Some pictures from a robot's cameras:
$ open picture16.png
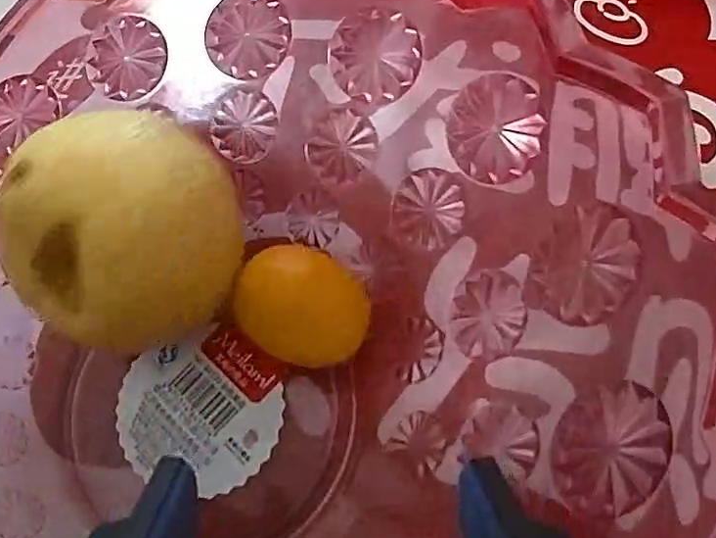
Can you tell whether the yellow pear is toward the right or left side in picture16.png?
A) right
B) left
B
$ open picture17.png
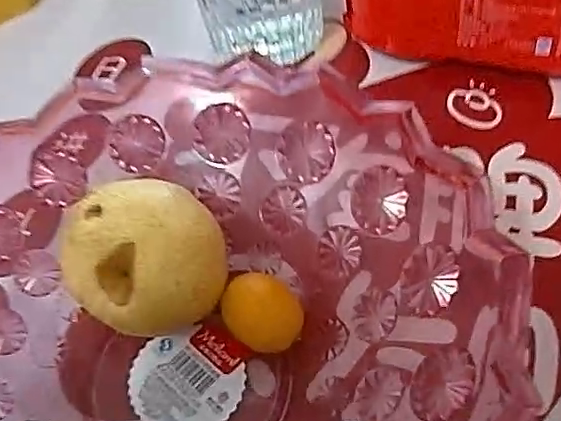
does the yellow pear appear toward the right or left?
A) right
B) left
B
